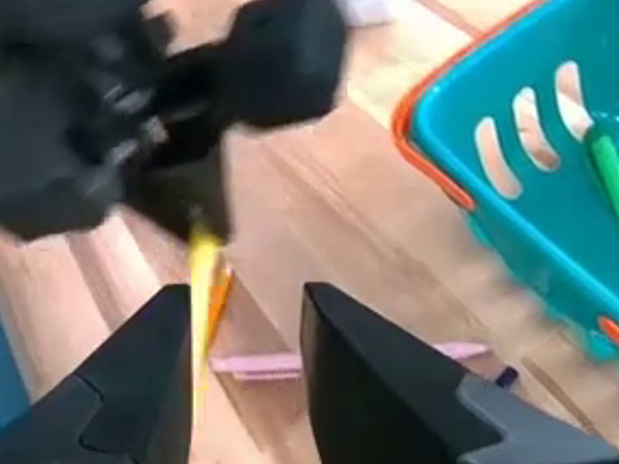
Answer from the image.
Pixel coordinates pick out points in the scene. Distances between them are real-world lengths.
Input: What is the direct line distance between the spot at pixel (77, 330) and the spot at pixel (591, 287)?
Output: The distance is about 12.3 inches.
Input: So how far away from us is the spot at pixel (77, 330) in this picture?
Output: It's 17.8 inches away.
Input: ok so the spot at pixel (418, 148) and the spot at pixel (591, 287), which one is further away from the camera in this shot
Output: The spot at pixel (418, 148) is the farther one.
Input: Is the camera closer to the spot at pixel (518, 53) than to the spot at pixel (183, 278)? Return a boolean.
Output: True
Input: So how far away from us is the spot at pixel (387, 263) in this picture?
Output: Looks like 16.6 inches.
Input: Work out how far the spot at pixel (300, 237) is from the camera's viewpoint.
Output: Its depth is about 17.6 inches.
